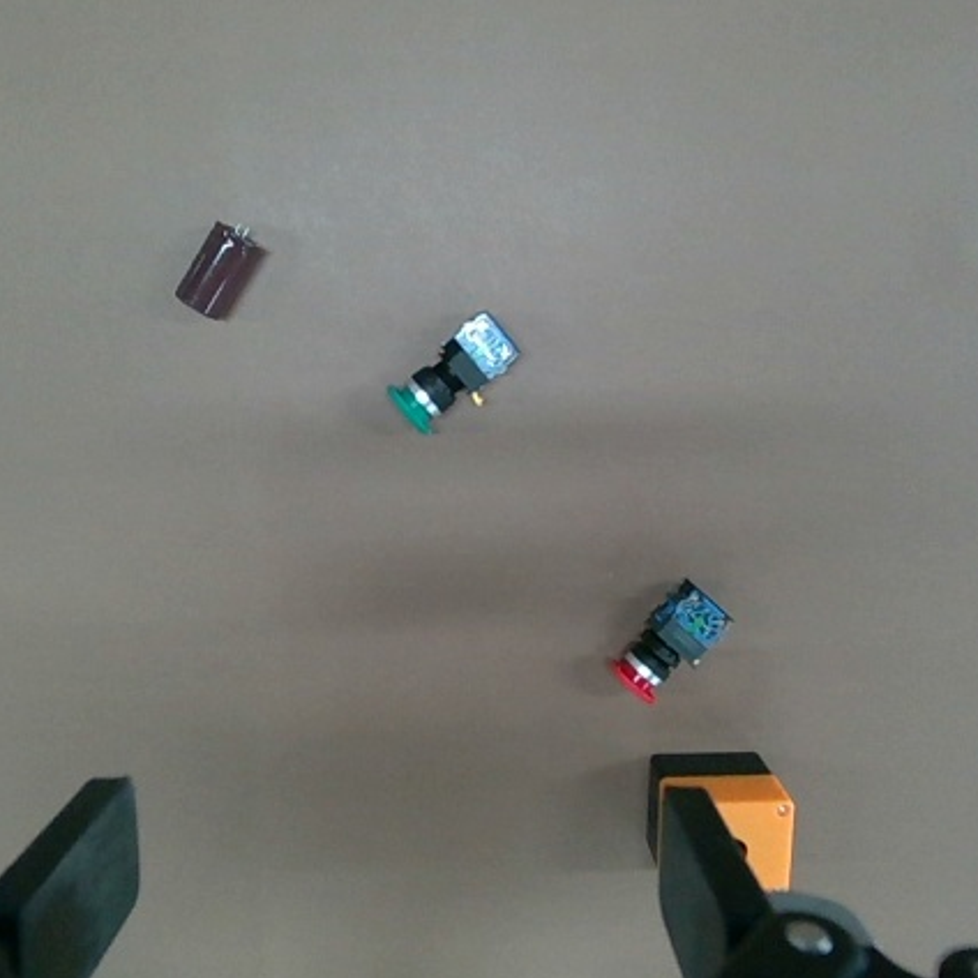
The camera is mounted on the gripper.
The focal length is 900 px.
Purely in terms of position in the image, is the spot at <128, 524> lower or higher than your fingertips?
Higher

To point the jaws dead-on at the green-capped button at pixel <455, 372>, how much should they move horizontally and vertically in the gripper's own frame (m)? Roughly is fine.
0.01 m right, 0.08 m up

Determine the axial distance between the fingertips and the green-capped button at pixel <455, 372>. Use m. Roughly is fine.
0.38 m

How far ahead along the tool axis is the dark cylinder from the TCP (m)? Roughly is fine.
0.38 m

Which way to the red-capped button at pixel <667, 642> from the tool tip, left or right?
Right

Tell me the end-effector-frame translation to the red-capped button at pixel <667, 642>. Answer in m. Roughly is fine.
0.14 m right, 0.09 m down, 0.39 m forward

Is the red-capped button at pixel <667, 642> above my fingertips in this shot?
Yes

